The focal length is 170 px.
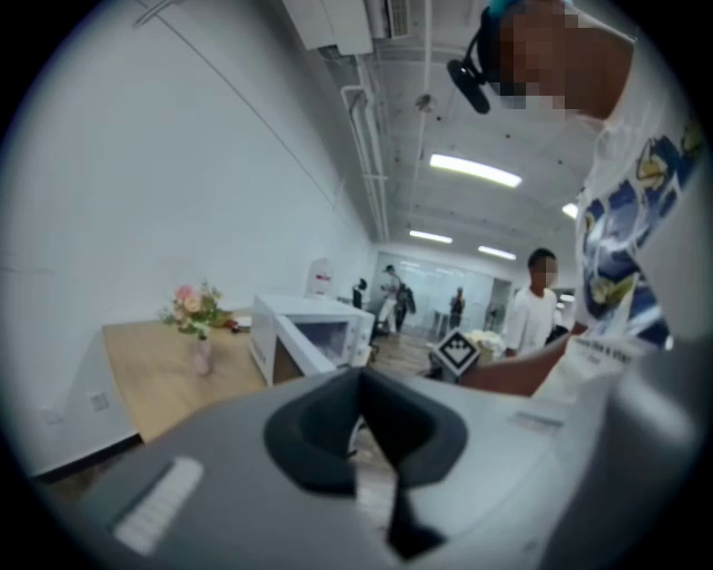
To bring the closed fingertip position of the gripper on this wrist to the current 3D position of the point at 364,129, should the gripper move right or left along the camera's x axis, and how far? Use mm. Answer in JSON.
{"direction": "right", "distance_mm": 76}

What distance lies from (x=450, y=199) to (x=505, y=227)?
79.61 inches

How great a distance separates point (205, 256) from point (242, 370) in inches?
28.91

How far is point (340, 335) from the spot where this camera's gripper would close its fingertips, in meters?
0.61

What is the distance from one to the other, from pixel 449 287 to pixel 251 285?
5.23m

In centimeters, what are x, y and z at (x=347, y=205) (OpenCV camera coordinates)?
(-18.7, -144.1, 284.1)

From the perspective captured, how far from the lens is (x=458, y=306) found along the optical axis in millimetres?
4306

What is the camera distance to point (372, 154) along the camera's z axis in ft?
6.37

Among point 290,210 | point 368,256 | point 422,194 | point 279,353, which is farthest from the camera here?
point 368,256

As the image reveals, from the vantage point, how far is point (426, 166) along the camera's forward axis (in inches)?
112.42

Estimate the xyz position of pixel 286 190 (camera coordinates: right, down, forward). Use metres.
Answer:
(-0.644, -0.867, 1.352)

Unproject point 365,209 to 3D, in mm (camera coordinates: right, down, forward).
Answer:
(219, -1958, 4113)

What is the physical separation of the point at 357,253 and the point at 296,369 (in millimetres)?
3942

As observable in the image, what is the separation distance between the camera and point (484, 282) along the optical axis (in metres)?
4.59

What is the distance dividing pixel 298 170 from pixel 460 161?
1820mm

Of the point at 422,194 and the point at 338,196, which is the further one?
the point at 422,194

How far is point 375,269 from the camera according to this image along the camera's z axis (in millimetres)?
5589

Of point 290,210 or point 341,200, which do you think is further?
point 341,200

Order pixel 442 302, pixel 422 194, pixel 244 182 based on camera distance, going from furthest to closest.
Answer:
pixel 442 302 → pixel 422 194 → pixel 244 182

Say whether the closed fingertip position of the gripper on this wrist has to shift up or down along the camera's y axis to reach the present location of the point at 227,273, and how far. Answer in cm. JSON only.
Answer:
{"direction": "up", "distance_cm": 13.6}

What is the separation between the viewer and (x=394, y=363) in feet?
7.93

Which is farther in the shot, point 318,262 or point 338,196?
point 338,196

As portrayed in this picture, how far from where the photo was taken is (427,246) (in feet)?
17.12

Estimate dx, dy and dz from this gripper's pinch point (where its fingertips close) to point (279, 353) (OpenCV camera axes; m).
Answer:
(-0.202, 0.115, 0.269)

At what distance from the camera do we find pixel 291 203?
4.775ft

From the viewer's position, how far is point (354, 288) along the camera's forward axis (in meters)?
2.54

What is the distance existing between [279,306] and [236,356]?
30.6cm
